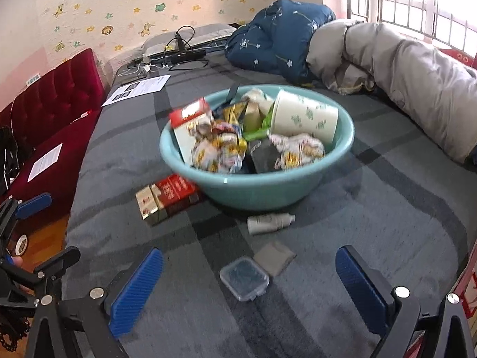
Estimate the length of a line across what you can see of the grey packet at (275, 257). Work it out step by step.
True size ≈ 3.6 cm
Opposite edges: (263, 245), (285, 267)
Size in pixels = sqrt((285 - 263)^2 + (267 - 245)^2) = 31 px
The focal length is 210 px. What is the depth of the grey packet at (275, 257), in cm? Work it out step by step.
Depth = focal length * true size / size in pixels = 210 * 3.6 / 31 = 24.4 cm
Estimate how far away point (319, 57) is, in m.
0.526
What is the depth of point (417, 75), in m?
0.347
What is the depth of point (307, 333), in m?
0.167
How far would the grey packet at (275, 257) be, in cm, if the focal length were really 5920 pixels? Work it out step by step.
Depth = focal length * true size / size in pixels = 5920 * 3.6 / 31 = 687.5 cm
